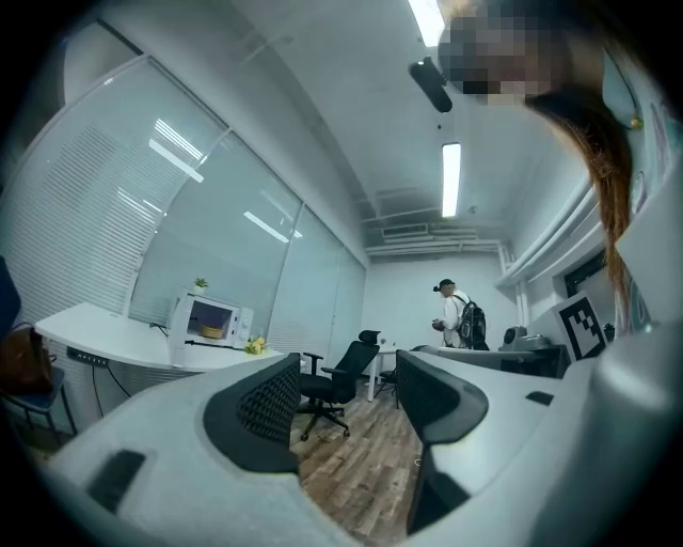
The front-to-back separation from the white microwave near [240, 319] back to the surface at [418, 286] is 2.28 metres.
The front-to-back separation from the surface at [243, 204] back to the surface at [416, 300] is 1.86 metres.
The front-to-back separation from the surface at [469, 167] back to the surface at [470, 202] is 0.57 metres.
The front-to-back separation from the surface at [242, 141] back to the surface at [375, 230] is 2.54 metres.
